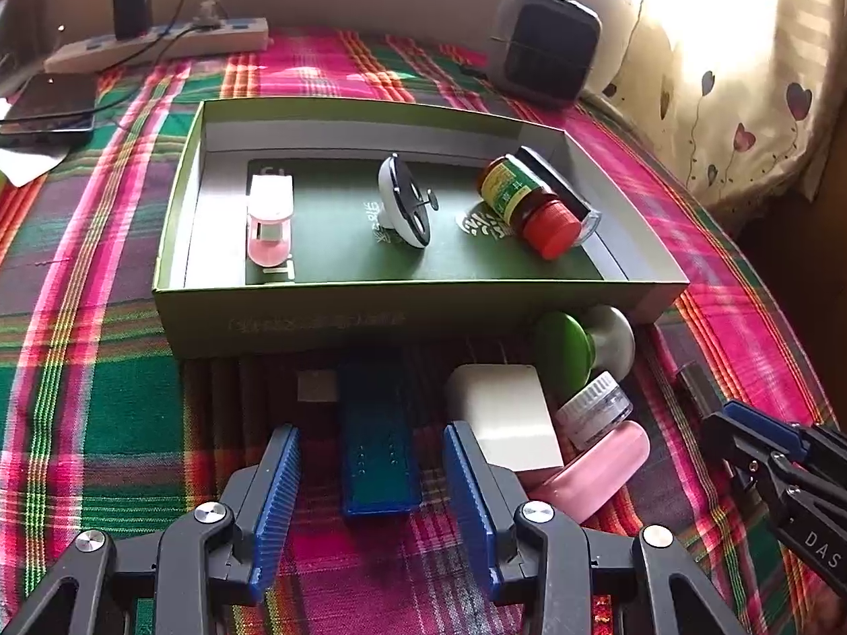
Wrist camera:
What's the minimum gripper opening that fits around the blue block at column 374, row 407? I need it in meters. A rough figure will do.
The blue block at column 374, row 407: about 0.02 m.

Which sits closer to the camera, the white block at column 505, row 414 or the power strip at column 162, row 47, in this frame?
Closer: the white block

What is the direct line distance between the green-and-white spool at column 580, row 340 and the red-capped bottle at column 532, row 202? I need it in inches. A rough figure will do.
Looks like 3 in.

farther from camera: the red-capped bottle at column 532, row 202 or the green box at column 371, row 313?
The red-capped bottle, by depth.

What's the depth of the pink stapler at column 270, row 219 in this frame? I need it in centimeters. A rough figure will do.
I'd estimate 15 cm.

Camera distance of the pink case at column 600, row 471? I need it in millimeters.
About 113 mm from the camera.

